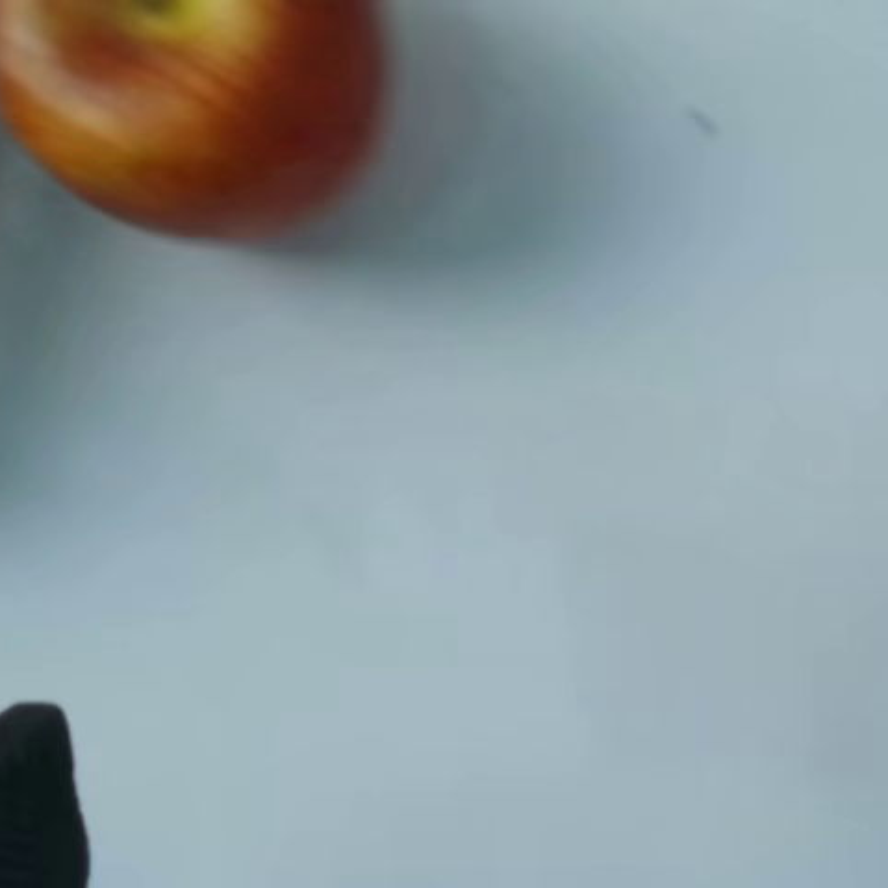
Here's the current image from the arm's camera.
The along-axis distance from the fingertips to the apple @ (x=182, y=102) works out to 11.3 centimeters.
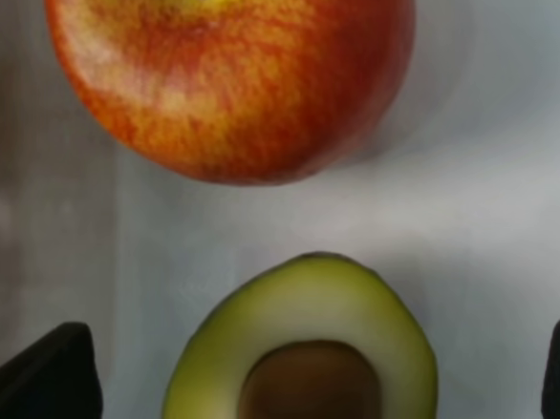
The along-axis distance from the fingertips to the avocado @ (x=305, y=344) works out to 0.8 centimeters.
